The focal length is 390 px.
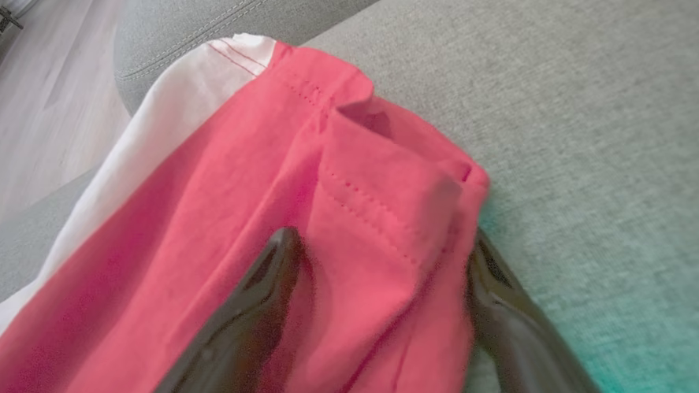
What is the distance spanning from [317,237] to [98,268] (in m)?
0.073

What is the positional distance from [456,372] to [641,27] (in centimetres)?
10.8

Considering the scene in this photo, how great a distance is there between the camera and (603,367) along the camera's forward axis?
0.070 metres

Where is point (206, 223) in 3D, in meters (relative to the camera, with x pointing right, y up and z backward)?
(-0.043, -0.008, -0.118)

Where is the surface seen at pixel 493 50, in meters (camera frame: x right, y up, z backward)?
(0.048, 0.049, -0.128)

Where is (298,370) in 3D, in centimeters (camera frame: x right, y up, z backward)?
(-1.1, -3.8, -8.5)

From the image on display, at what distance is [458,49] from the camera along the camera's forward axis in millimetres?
136

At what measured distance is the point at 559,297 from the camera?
79 millimetres

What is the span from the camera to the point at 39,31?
2.136 m

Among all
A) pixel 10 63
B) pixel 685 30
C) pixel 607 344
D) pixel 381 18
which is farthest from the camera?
pixel 10 63

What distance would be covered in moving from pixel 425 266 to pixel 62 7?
2.804 m

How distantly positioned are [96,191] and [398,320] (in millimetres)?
105

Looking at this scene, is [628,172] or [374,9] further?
[374,9]

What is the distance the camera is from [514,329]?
7.1 centimetres

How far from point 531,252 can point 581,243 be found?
0.011 m

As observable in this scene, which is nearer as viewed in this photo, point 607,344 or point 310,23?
point 607,344

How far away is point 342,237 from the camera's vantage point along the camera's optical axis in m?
0.090

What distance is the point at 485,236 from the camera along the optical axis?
3.61 inches

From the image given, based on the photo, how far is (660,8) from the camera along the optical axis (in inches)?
4.17

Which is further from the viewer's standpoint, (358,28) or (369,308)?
(358,28)

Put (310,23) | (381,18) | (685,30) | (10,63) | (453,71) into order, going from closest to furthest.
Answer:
(685,30) < (453,71) < (381,18) < (310,23) < (10,63)

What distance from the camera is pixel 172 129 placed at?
0.138 metres

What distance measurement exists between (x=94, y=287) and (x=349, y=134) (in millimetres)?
91
